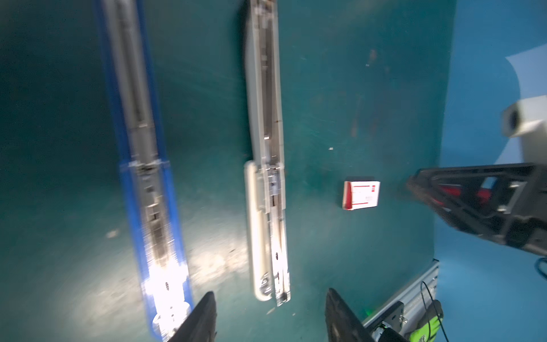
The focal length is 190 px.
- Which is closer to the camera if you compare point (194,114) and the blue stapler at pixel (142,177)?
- the blue stapler at pixel (142,177)
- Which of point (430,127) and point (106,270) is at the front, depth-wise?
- point (106,270)
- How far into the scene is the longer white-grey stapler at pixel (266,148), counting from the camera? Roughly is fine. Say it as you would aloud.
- eighteen centimetres
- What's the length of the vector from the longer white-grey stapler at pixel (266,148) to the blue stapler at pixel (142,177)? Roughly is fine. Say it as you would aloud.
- ten centimetres
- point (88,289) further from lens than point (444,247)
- no
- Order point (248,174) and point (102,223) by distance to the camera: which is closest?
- point (102,223)
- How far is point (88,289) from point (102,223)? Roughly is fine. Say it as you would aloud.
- five centimetres
